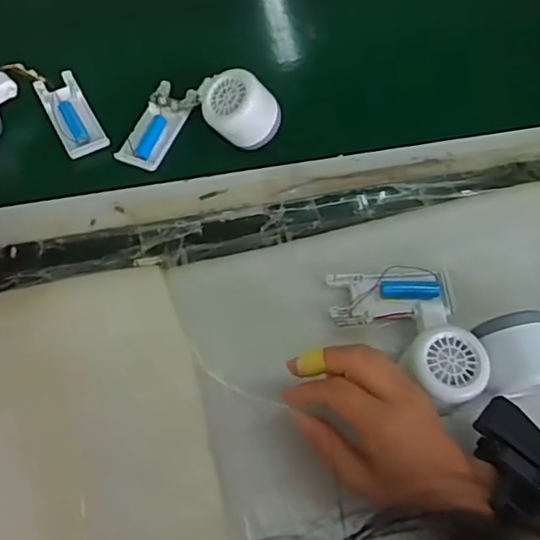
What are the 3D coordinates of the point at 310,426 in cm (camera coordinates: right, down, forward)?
(2.7, 10.3, 37.6)

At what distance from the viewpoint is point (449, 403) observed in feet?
1.347

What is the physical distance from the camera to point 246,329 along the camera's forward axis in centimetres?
46.4

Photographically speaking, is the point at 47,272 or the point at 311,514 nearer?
the point at 311,514

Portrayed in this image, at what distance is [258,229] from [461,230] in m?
0.183

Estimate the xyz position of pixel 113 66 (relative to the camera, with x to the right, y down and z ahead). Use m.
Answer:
(-0.212, -0.276, 0.774)

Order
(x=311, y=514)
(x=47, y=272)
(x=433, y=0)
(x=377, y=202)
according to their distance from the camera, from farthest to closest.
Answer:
(x=433, y=0)
(x=377, y=202)
(x=47, y=272)
(x=311, y=514)

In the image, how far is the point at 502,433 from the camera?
394 mm

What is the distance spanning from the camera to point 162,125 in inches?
21.84

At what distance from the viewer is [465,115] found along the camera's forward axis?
2.403ft

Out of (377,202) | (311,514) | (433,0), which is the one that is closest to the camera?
(311,514)

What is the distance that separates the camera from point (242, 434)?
430 mm

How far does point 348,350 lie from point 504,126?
1.517ft

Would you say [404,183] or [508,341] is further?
[404,183]

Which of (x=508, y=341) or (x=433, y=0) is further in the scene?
(x=433, y=0)

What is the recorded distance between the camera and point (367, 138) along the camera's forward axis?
0.808m

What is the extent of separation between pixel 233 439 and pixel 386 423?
13.5 centimetres

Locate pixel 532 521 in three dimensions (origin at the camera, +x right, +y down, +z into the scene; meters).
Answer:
(0.159, 0.151, 0.345)

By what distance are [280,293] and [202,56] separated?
42.6cm

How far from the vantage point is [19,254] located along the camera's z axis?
1.619 feet

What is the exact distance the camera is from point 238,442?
428 millimetres

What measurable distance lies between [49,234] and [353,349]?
0.942 feet

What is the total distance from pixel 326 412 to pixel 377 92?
539mm
